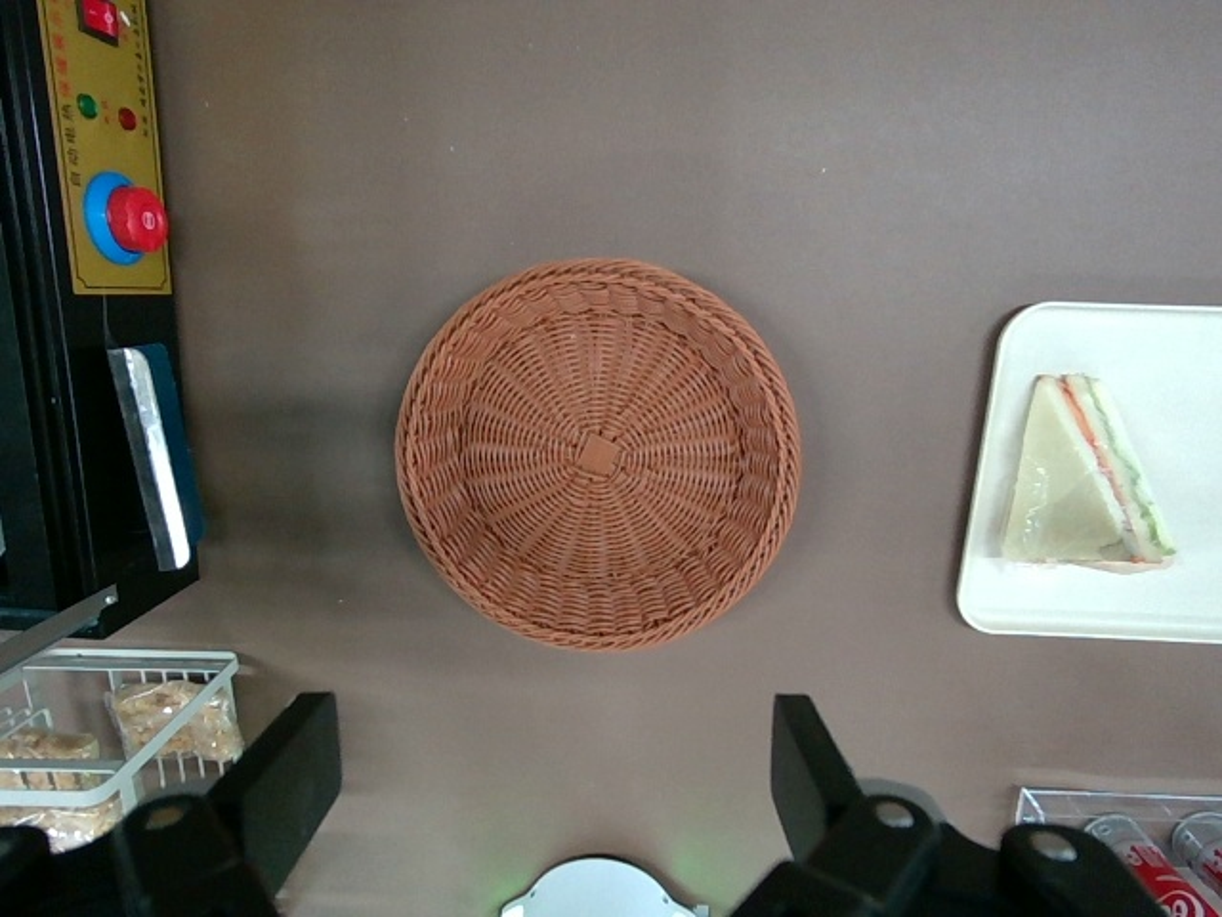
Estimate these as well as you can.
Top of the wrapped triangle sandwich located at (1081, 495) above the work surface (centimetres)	10.0
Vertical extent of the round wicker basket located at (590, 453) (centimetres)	5.5
